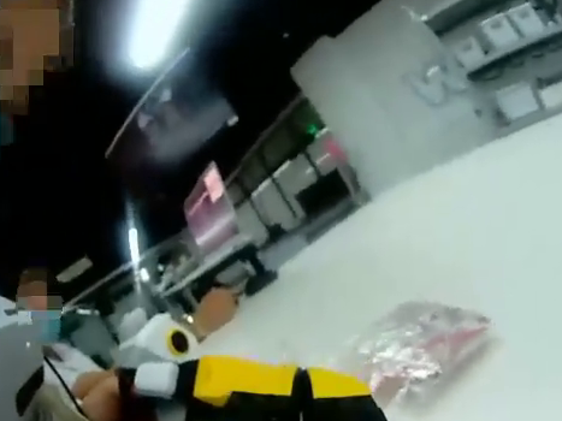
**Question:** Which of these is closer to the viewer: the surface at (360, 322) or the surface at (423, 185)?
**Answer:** The surface at (360, 322).

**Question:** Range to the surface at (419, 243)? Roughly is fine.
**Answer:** 13 inches.

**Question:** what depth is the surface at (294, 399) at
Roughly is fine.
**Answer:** 3 inches.

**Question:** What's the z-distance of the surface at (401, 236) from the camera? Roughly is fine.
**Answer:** 16 inches.

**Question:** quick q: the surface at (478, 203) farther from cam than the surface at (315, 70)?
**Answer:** No.

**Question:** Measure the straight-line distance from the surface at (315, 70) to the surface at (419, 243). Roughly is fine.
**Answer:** 129 inches.

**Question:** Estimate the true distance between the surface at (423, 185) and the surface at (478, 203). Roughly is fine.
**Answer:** 19 inches.

